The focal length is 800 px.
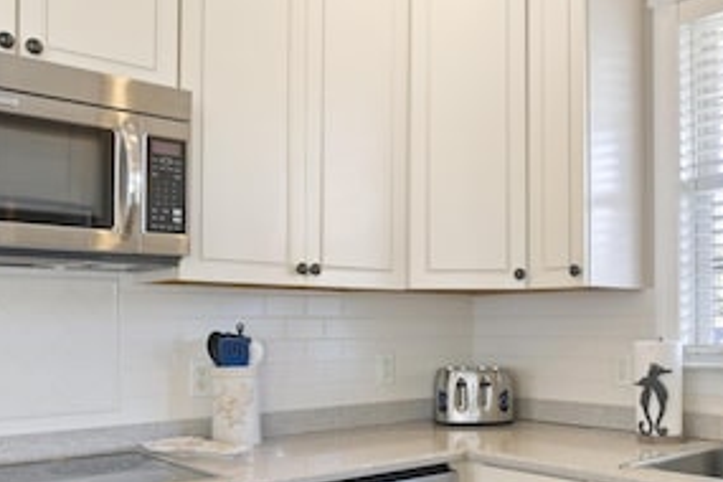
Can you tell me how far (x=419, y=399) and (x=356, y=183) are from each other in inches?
37.4

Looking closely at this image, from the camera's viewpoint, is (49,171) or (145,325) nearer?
(49,171)

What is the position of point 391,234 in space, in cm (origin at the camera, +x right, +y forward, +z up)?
(11, 264, 1)

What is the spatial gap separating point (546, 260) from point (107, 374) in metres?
1.36

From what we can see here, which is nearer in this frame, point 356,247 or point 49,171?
point 49,171

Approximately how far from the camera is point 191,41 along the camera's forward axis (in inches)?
89.9

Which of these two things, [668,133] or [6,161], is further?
[668,133]

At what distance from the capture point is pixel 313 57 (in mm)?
2526

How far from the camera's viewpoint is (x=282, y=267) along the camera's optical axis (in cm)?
240

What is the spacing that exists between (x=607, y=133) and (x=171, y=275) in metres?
1.39

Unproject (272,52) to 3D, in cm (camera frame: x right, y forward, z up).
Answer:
(-24, 244, 54)

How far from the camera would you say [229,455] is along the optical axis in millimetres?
2279

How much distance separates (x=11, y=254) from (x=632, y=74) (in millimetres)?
1901

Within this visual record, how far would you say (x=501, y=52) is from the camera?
2665 mm

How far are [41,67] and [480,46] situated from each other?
4.38 feet

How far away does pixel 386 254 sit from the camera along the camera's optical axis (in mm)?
2619

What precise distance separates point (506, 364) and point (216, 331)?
1.14 meters

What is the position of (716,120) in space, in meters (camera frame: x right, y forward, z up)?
(1.13, 2.45, 0.38)

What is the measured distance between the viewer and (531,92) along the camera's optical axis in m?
2.61

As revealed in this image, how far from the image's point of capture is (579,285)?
244cm

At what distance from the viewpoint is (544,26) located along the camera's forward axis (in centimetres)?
259
